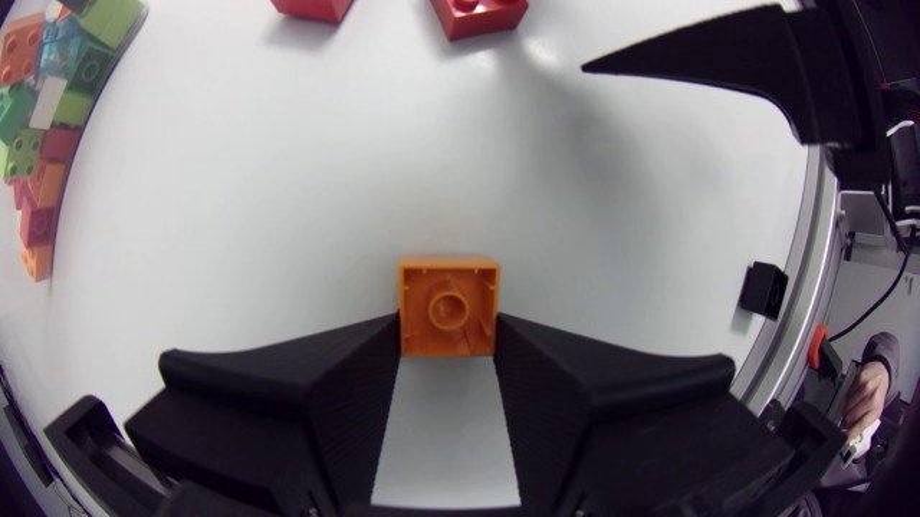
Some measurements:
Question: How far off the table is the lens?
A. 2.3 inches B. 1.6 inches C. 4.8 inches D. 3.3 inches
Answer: C

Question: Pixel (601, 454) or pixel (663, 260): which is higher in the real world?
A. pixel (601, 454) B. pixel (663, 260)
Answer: A

